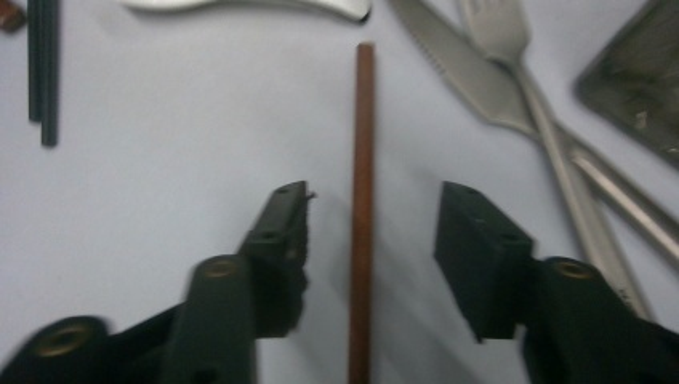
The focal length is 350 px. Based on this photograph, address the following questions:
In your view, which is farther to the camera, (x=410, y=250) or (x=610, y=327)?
(x=410, y=250)

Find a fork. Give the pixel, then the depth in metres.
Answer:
[513, 48], 0.144 metres

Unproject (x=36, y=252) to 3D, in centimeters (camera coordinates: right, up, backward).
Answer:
(-11.7, -2.3, -13.4)

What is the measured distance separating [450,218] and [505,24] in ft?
0.349

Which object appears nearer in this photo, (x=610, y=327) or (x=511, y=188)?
(x=610, y=327)

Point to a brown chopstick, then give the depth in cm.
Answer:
(364, 159), 13.3 cm

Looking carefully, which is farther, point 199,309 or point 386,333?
point 386,333

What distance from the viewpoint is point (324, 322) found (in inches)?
4.66

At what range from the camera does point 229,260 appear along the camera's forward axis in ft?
0.233

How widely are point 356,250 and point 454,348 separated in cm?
4.5

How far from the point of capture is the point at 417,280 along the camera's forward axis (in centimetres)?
12.1

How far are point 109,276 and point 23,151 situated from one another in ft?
0.242

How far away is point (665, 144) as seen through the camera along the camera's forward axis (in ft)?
0.402

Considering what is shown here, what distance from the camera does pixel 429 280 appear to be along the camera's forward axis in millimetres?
120

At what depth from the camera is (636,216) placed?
0.117 meters

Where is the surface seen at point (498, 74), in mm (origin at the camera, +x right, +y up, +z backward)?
(66, 49, -142)

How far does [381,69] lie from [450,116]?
0.036 meters

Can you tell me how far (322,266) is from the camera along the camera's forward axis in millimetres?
125

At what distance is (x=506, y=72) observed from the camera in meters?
0.141
